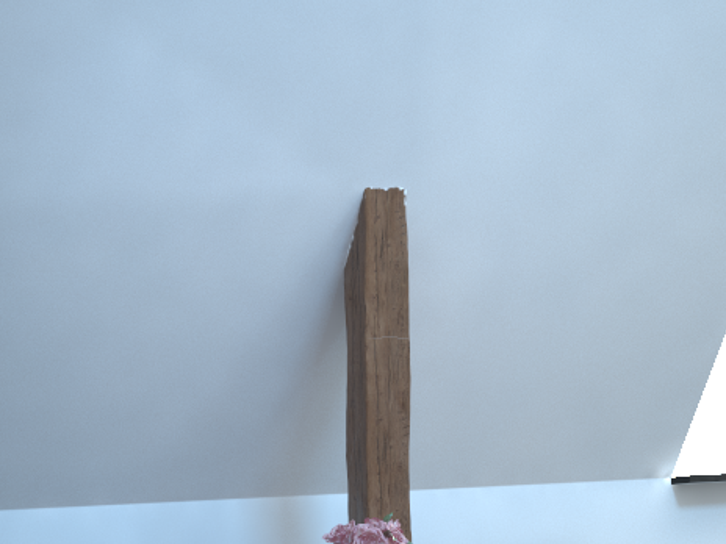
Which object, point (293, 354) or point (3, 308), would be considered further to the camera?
point (293, 354)

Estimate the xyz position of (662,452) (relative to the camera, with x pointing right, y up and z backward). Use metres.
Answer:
(1.15, -0.70, -5.49)

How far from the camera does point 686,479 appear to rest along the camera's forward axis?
5.49 meters

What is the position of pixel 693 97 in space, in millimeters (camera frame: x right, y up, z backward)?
(1082, 574, -4686)

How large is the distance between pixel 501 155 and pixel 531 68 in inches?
11.8

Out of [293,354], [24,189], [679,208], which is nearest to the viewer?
[24,189]

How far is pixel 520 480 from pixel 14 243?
222 centimetres

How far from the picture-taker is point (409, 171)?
4.42 metres

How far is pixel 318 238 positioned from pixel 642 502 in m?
1.91

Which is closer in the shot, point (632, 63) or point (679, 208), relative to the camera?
point (632, 63)

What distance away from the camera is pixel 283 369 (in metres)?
4.63

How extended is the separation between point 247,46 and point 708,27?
1546 mm

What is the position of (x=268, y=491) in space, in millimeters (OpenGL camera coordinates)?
(-334, -772, -4862)

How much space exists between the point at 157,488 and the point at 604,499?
1797 millimetres

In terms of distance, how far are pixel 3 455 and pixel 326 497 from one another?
1.19 metres

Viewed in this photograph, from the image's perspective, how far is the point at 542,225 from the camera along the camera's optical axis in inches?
186

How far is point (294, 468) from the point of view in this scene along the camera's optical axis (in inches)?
191

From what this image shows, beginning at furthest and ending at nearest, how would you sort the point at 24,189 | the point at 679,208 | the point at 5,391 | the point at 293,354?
the point at 679,208 → the point at 293,354 → the point at 5,391 → the point at 24,189

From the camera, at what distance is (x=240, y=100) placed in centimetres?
408

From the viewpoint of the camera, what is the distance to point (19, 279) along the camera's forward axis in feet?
13.4

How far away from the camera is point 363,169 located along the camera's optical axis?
4351 mm

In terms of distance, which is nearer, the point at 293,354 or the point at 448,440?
the point at 293,354

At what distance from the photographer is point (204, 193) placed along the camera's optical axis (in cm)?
418
